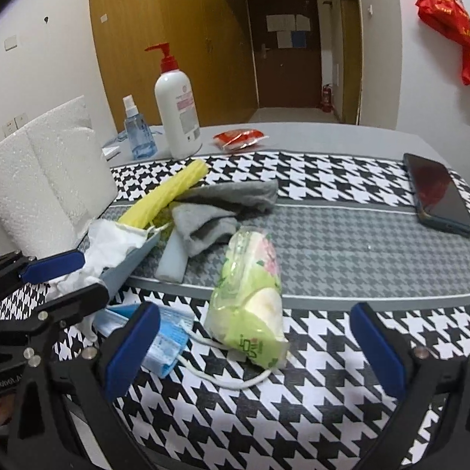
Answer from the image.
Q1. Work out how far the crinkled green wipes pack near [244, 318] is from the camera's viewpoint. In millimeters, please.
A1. 111 millimetres

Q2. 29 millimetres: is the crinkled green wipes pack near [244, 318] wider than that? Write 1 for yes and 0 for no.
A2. 1

